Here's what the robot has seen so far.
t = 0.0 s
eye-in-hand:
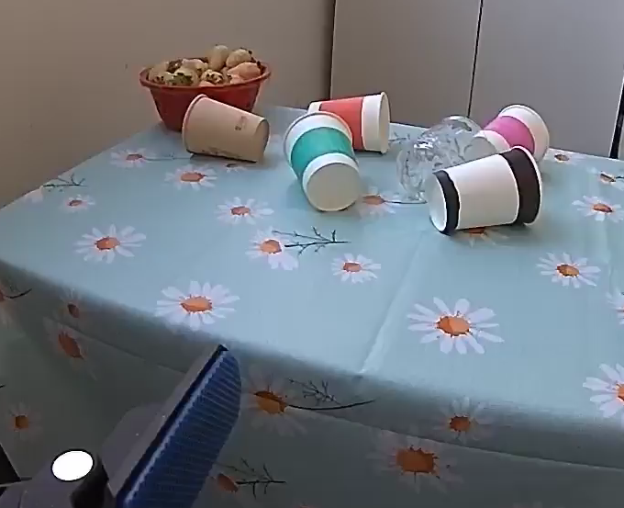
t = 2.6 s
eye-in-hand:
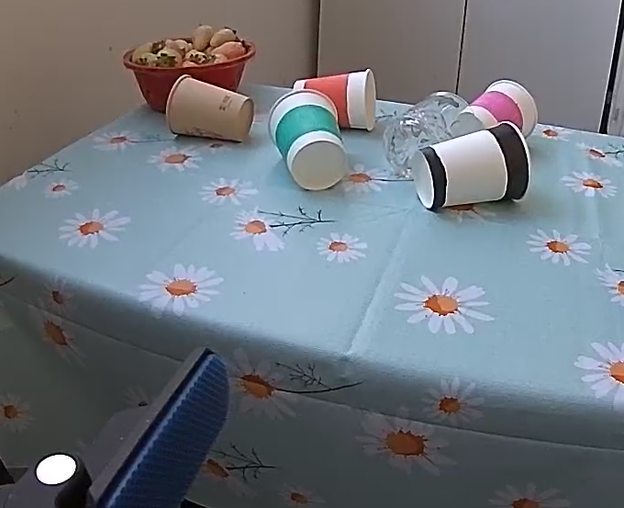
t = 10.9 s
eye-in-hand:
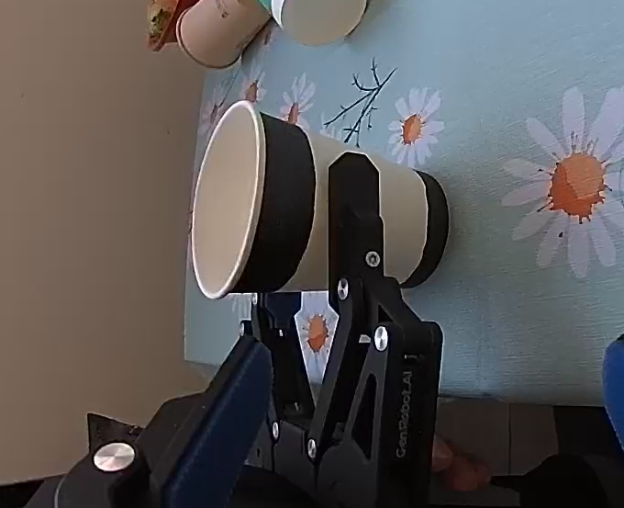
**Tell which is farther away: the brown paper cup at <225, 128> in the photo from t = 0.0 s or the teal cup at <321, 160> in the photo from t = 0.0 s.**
the brown paper cup

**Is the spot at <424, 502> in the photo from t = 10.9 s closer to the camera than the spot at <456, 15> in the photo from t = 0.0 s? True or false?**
true

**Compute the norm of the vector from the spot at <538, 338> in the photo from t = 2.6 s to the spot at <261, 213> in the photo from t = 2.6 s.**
0.260m

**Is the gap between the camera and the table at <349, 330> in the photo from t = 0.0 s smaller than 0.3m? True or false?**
false

